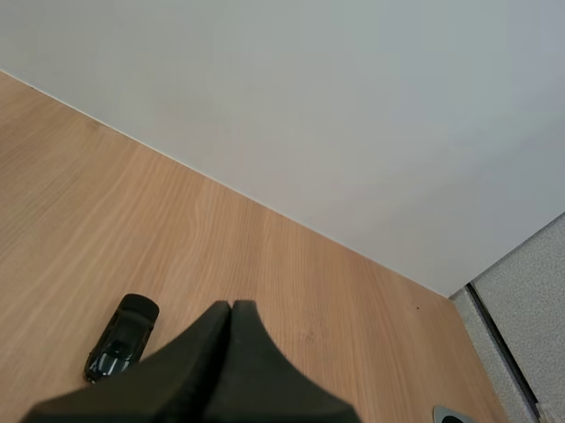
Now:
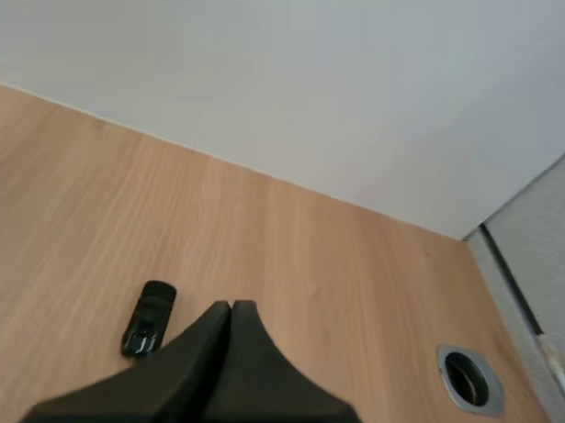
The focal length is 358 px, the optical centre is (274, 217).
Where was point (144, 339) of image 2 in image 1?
[115, 360]
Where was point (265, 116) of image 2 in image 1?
[271, 142]
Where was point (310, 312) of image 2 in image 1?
[303, 353]
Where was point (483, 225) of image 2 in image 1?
[470, 284]
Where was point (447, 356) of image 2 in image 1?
[443, 419]
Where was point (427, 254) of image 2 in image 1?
[417, 308]
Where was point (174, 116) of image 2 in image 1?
[176, 129]
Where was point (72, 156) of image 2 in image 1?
[59, 150]
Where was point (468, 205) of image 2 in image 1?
[458, 262]
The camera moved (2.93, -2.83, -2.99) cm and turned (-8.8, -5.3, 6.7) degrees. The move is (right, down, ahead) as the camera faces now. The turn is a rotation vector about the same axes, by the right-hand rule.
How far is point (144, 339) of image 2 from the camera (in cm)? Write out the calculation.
Same point in image 1: (115, 360)
Lens distortion: small
Without the rotation = (115, 360) rotated by (8.8, 5.3, -6.7) degrees = (173, 310)
Parallax in x = 173 - 144 = 29 px
Pixels from centre = 173 - 274 = -101 px
Depth = (focal length × move right - pixels from centre × move ahead) / parallax = (358 × 2.93 - (-101) × (-2.99)) / 29 = (1048.94 - 301.99) / 29 = 746.95 / 29 = 25.8 cm
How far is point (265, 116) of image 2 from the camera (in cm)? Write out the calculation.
Same point in image 1: (271, 142)
Lens distortion: small
Without the rotation = (271, 142) rotated by (8.8, 5.3, -6.7) degrees = (292, 81)
Parallax in y = 81 - 116 = -35 px
Pixels from centre = 81 - 217 = -136 px
Depth = (focal length × move down - pixels from centre × move ahead) / parallax = (358 × (-2.83) - (-136) × (-2.99)) / (-35) = (-1013.14 - 406.64) / (-35) = -1419.78 / (-35) = 40.6 cm
